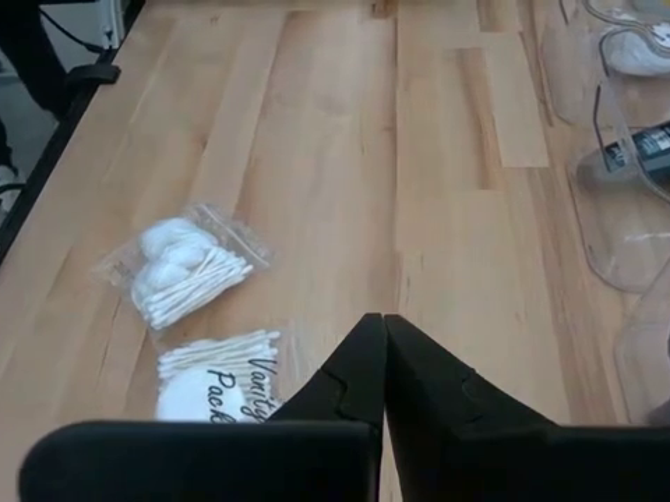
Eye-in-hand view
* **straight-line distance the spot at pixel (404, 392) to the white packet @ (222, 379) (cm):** 23.3
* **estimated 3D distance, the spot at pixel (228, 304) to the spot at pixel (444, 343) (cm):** 16.2
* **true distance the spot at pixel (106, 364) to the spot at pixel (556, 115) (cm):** 43.9
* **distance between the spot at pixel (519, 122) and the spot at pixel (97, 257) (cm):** 39.5
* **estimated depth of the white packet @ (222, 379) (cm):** 28.9
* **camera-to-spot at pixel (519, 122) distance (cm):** 42.0
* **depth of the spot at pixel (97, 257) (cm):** 38.0
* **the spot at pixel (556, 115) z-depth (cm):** 42.0
